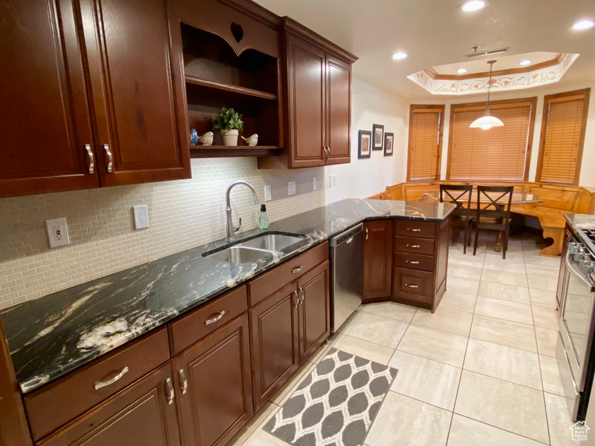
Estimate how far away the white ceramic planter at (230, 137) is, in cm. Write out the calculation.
Edge pixels: (219, 133), (239, 133)
True span ~ 11.4 cm
Apparent span = 239 - 219 = 20 px
Focal length ~ 320 px
Depth = focal length * true span / apparent span = 320 * 11.4 / 20 = 182.4 cm
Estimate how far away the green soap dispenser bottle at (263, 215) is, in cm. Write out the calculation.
Edge pixels: (264, 204), (263, 230)
True span ~ 19.1 cm
Apparent span = sqrt((264 - 263)**2 + (230 - 204)**2) = 26 px
Depth = focal length * true span / apparent span = 320 * 19.1 / 26 = 235.1 cm
